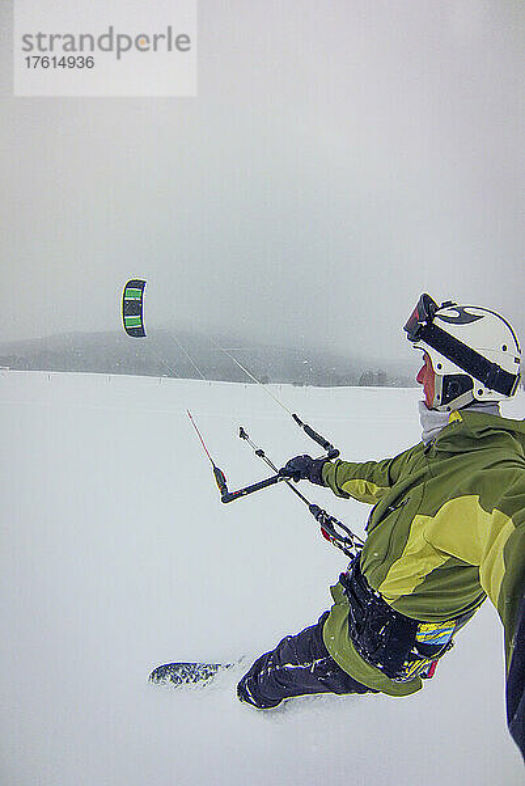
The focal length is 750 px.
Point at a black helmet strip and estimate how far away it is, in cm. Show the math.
Pixel: (456, 347)
Edges: (413, 312), (513, 393)
Size in the image = √((513 − 413)² + (393 − 312)²) = 129 px
Actual size ≈ 34.6 cm
Distance from the camera = focal length × actual size ÷ size in the image = 750 × 34.6 ÷ 129 = 201.2 cm
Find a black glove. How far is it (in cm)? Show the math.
Pixel: (304, 469)
Edges: (280, 469), (321, 470)
Size in the image = √((321 − 280)² + (470 − 469)²) = 41 px
Actual size ≈ 14.8 cm
Distance from the camera = focal length × actual size ÷ size in the image = 750 × 14.8 ÷ 41 = 270.7 cm
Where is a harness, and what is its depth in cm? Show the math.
Pixel: (394, 632)
Edges: (339, 580), (436, 663)
Size in the image = √((436 − 339)² + (663 − 580)²) = 128 px
Actual size ≈ 36.9 cm
Distance from the camera = focal length × actual size ÷ size in the image = 750 × 36.9 ÷ 128 = 216.2 cm
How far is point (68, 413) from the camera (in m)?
3.171
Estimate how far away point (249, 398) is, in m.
3.241
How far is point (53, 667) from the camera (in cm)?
312.7
